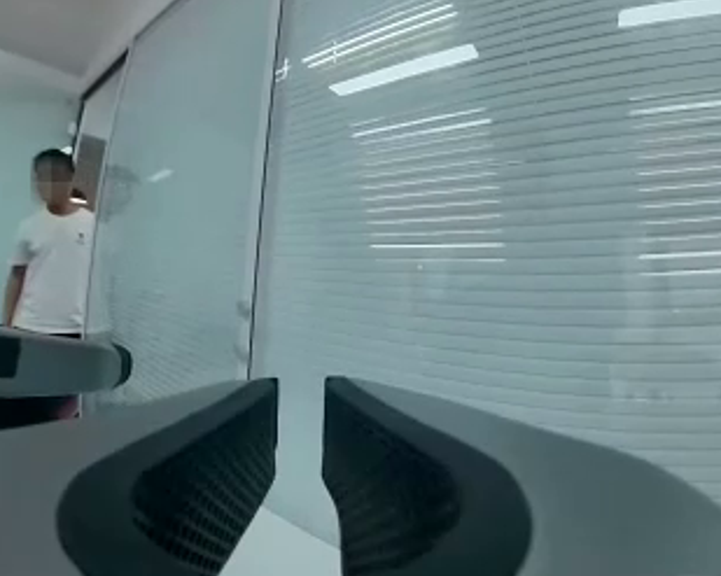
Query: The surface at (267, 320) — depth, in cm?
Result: 74.9
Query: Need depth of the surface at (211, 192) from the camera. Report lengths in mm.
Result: 857
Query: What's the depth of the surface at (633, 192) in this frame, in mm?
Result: 421
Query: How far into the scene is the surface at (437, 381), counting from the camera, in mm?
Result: 570
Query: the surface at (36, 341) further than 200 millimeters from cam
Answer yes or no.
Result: No.
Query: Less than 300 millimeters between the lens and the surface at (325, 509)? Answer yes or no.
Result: No.
